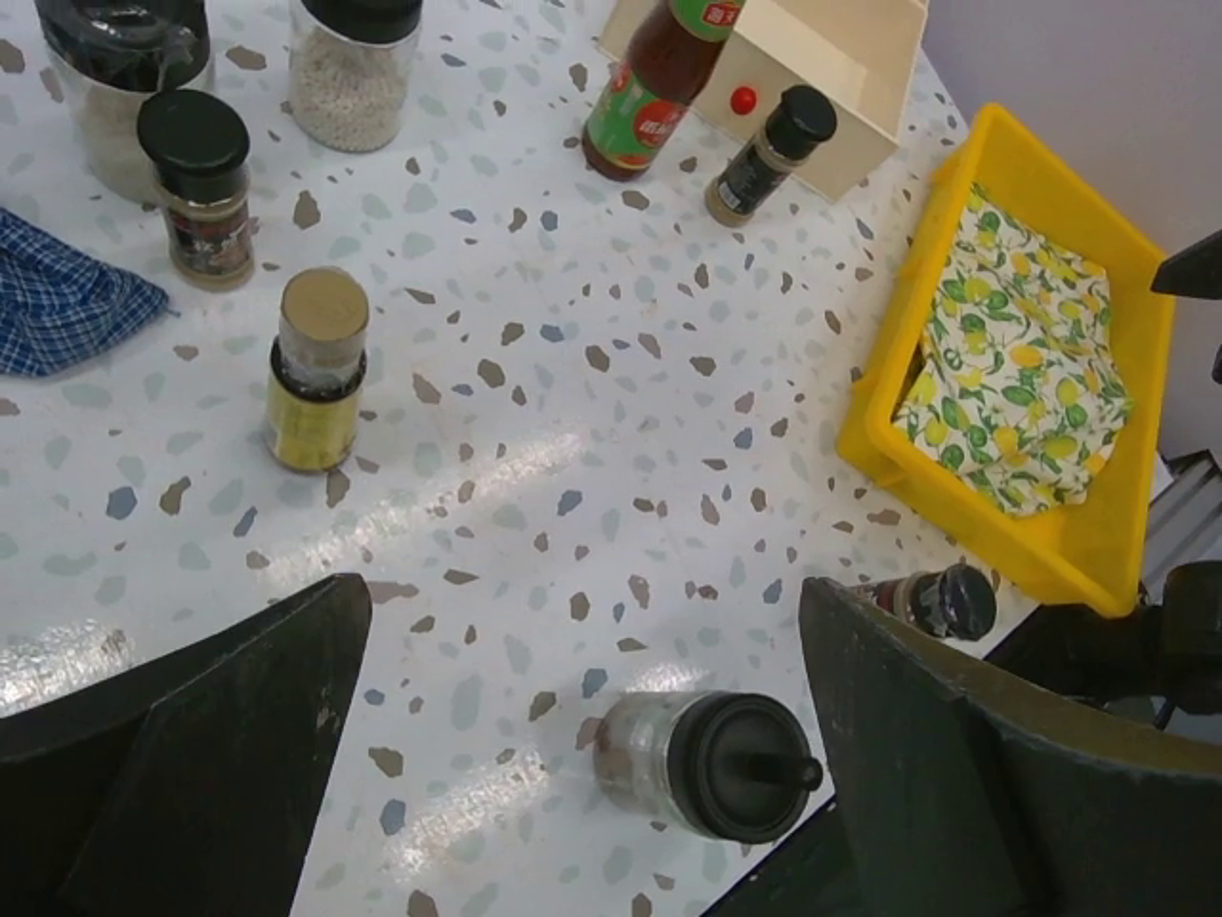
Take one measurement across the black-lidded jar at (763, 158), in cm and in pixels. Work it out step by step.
Actual span ≈ 10.8 cm
Endpoints: (710, 211), (824, 98)
Span in pixels = √((824 - 710)² + (211 - 98)²) = 161 px
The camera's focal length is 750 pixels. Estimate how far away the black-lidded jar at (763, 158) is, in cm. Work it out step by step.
Depth = focal length · actual span / span in pixels = 750 · 10.8 / 161 = 50.3 cm
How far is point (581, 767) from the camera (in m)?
0.40
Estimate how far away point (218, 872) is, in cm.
9.1
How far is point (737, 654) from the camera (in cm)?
45.6
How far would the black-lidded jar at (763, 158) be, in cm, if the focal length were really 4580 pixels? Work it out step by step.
Depth = focal length · actual span / span in pixels = 4580 · 10.8 / 161 = 307.2 cm
